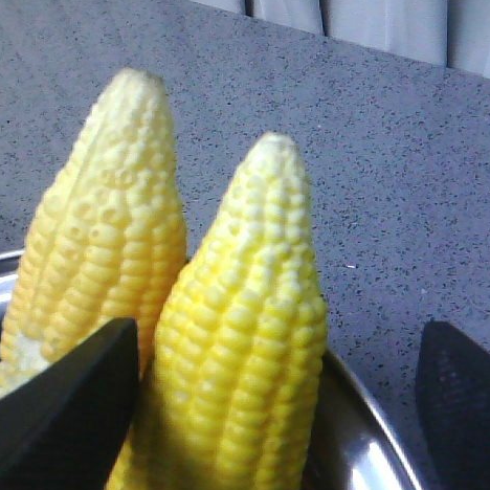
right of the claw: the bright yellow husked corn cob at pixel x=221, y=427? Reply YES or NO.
NO

